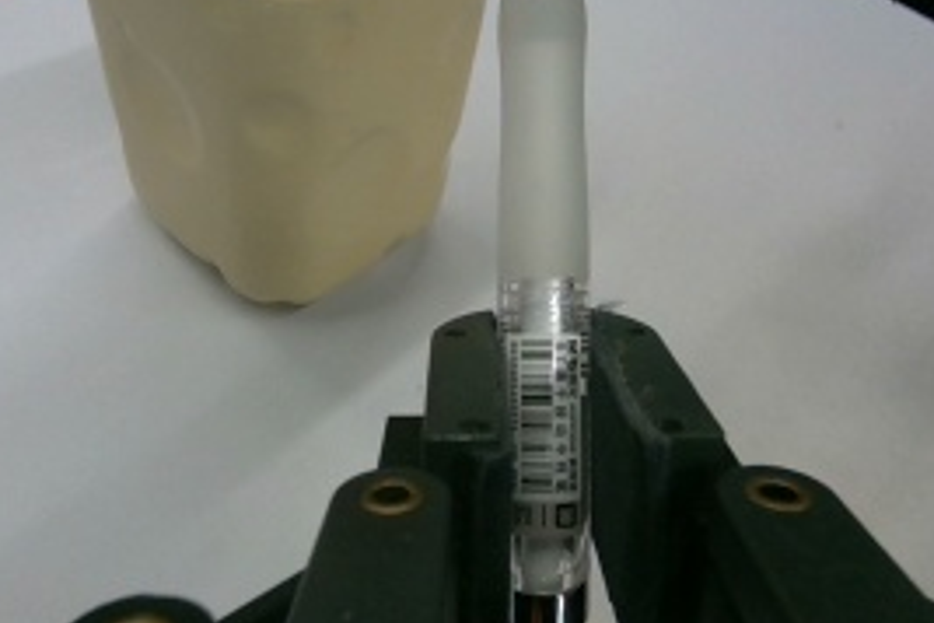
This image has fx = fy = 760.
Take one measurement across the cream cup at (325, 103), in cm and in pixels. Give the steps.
Actual size ≈ 9.7 cm
Opposite edges: (113, 103), (463, 103)
Size in the image = 463 - 113 = 350 px
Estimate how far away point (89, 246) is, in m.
0.243
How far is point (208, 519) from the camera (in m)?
0.197
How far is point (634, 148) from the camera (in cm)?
32.6
